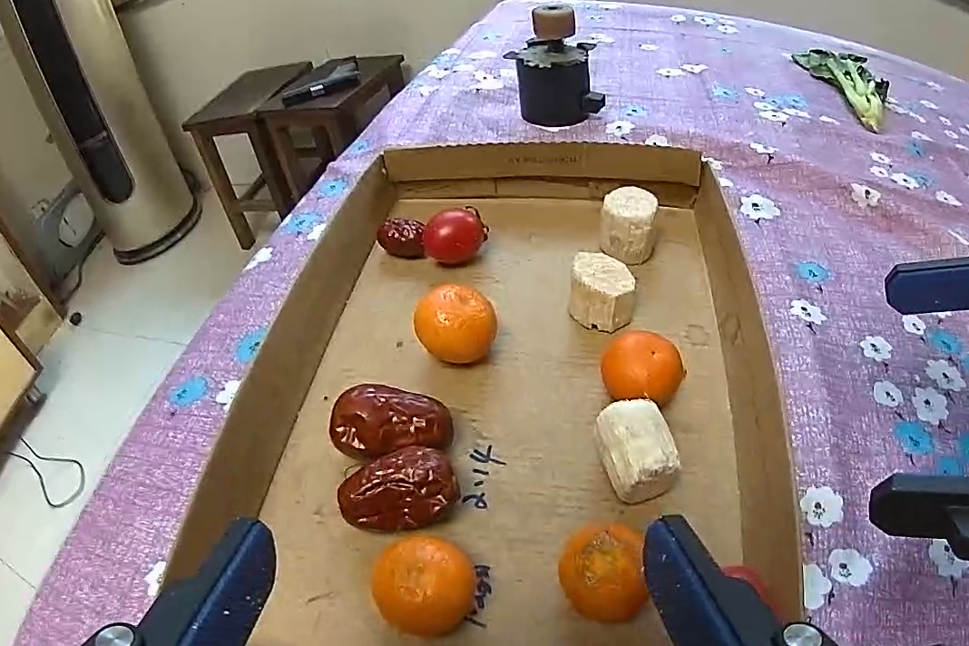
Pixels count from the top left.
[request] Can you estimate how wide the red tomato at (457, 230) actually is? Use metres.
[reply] About 0.034 metres
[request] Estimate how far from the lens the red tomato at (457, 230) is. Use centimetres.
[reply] About 28.6 centimetres
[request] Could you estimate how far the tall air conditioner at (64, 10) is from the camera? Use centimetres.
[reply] About 107.7 centimetres
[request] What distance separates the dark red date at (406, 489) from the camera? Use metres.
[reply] About 0.192 metres
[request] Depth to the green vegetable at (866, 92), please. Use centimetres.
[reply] About 38.6 centimetres
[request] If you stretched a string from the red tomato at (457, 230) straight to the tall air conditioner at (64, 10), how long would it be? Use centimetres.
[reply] About 172.5 centimetres
